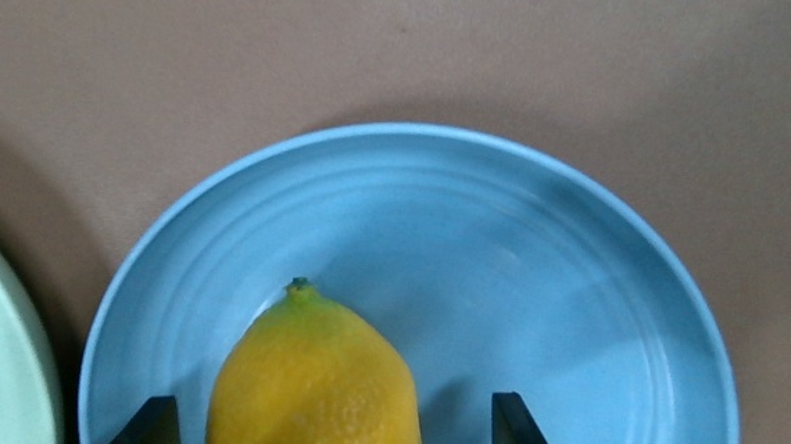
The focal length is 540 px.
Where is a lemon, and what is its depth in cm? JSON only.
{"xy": [315, 440], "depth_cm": 12.3}
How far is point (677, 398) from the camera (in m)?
0.16
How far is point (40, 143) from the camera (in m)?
0.18
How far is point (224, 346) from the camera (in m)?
0.17
